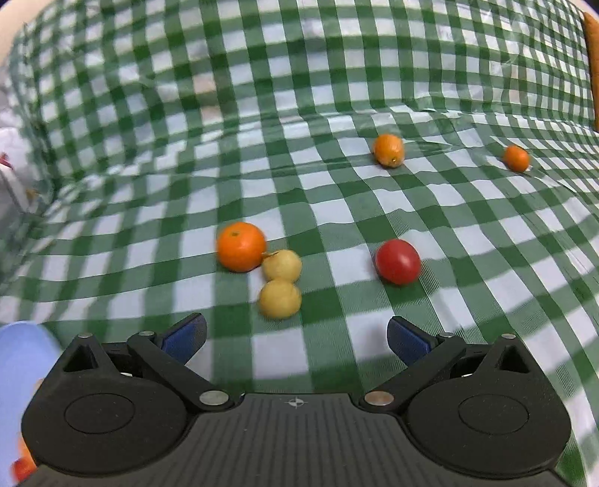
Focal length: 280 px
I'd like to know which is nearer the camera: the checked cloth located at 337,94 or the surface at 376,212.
The surface at 376,212
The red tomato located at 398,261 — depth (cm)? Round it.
18cm
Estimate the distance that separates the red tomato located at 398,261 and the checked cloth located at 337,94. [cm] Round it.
35cm
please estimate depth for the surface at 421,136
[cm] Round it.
33cm
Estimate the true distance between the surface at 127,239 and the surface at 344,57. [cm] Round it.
41cm
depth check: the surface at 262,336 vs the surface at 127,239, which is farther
The surface at 127,239
